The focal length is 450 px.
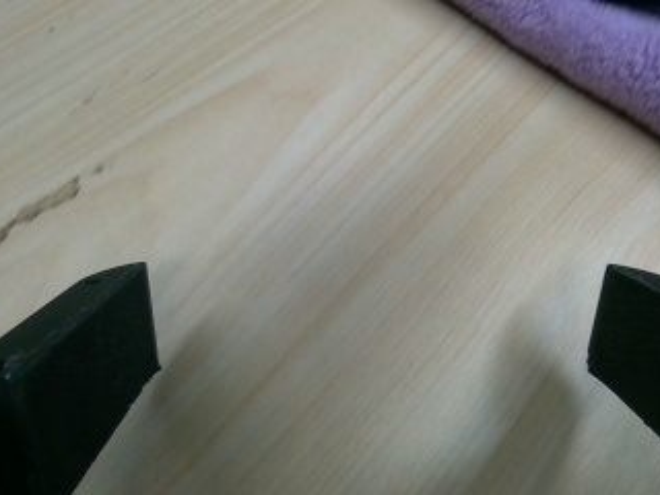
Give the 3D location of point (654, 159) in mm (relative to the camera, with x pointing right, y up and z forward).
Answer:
(94, 25, 128)

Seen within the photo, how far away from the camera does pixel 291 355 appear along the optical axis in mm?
104

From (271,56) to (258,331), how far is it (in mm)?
87

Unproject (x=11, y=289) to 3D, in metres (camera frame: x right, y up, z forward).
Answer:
(-0.078, -0.010, 0.110)

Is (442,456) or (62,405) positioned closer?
(62,405)

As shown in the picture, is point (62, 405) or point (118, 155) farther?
point (118, 155)

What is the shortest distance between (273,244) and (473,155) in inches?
2.44

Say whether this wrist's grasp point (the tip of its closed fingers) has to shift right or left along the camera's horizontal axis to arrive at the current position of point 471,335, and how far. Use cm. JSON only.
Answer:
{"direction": "right", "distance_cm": 2.4}

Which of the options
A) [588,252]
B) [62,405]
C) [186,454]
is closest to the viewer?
[62,405]

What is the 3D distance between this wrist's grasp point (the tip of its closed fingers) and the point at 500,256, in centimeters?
3.4

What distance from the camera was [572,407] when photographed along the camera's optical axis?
101mm

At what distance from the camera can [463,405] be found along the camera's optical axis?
10.1 centimetres

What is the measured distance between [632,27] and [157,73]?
138 mm

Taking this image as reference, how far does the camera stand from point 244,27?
0.15m

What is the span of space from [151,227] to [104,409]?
57 millimetres

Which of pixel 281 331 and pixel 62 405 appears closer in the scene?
pixel 62 405

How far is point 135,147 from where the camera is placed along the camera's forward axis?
0.13 metres

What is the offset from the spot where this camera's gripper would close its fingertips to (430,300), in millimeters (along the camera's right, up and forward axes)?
(14, -5, -3)

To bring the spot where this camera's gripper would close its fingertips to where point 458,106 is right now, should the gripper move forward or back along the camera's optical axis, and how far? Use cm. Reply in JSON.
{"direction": "forward", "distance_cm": 2.1}

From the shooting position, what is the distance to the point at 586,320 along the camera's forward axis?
0.11 meters

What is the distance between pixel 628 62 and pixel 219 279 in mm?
125

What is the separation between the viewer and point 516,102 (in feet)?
0.44

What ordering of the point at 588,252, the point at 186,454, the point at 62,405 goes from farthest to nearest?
the point at 588,252 → the point at 186,454 → the point at 62,405

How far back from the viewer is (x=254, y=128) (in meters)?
0.13

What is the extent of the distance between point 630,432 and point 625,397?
0.03 metres

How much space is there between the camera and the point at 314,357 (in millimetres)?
104

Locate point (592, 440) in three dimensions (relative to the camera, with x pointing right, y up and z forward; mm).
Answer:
(58, -43, 98)
